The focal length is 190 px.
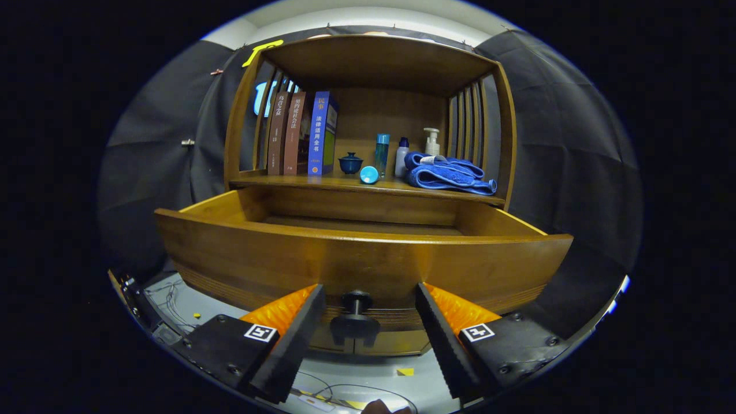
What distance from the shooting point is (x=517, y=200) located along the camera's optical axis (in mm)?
704

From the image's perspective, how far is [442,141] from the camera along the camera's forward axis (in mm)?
579

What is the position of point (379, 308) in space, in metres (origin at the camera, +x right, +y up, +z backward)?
(0.010, -0.104, -0.148)

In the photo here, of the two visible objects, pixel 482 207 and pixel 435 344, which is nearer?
pixel 435 344

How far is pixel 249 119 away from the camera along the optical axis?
0.84m

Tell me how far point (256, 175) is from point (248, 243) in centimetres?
32.2

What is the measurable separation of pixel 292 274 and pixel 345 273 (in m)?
0.05

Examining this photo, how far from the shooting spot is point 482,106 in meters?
0.34

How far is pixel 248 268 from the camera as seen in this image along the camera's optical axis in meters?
0.14

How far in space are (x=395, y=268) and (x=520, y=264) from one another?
0.14 meters

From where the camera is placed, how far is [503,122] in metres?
0.26

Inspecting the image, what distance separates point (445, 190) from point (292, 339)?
0.35 meters

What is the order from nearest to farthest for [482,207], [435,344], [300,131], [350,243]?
[435,344] → [350,243] → [482,207] → [300,131]

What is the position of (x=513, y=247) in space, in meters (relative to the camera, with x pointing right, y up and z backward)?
(0.136, -0.042, -0.135)

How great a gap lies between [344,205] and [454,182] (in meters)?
0.23

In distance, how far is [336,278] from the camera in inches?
5.52

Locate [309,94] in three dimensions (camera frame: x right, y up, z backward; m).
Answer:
(-0.164, 0.365, -0.426)

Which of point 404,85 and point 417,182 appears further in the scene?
point 404,85

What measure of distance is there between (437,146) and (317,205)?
1.267ft

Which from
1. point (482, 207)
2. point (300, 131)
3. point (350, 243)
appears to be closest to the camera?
point (350, 243)

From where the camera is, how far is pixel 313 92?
0.56 metres

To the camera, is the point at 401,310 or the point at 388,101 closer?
the point at 401,310

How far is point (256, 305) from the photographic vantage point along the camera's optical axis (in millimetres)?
151
